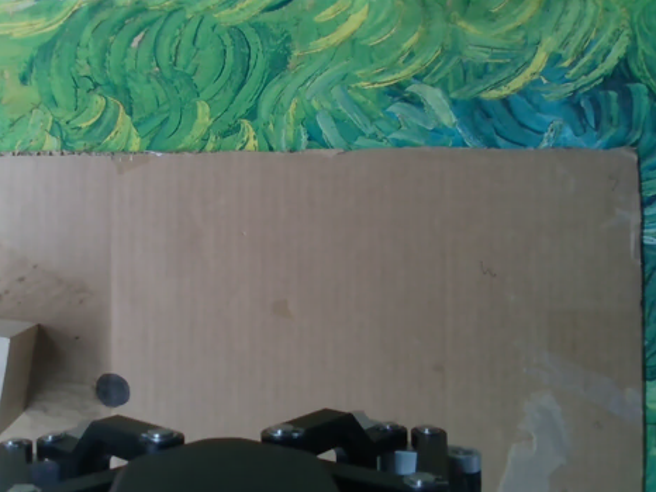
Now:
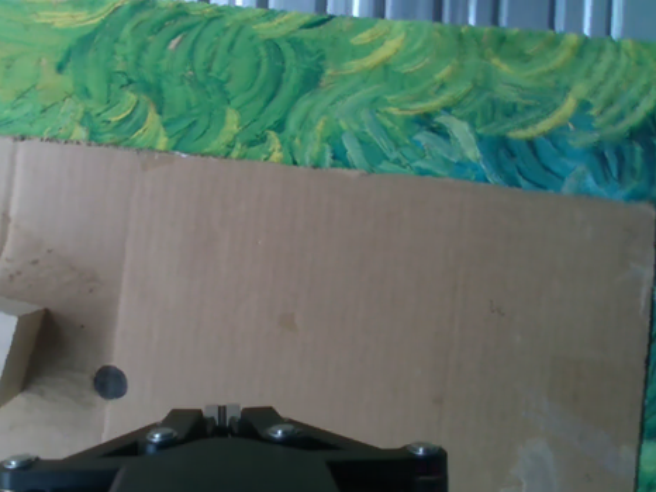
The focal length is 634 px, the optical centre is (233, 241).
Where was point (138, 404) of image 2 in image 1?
[142, 408]
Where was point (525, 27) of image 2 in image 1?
out of view
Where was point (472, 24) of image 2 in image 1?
out of view
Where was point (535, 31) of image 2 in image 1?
out of view
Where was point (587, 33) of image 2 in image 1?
out of view
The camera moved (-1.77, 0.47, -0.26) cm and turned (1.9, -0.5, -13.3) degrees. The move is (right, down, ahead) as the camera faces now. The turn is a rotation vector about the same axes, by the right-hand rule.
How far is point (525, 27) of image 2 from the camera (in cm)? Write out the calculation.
Match in image 1: out of view, so can't triangulate
Depth ~ 43.8 cm
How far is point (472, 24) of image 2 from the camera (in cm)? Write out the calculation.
Match in image 1: out of view, so can't triangulate
Depth ~ 43.7 cm
